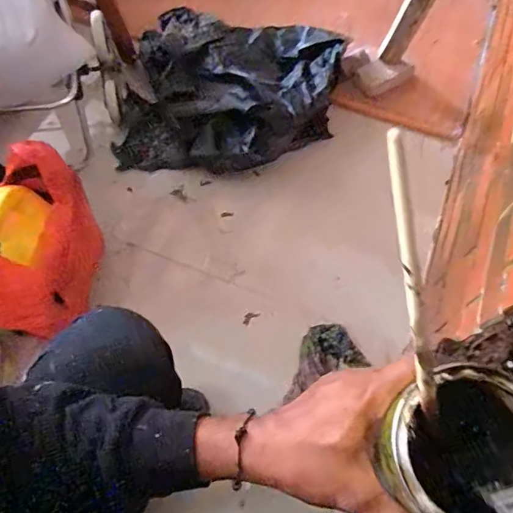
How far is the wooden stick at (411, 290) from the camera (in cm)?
23.0
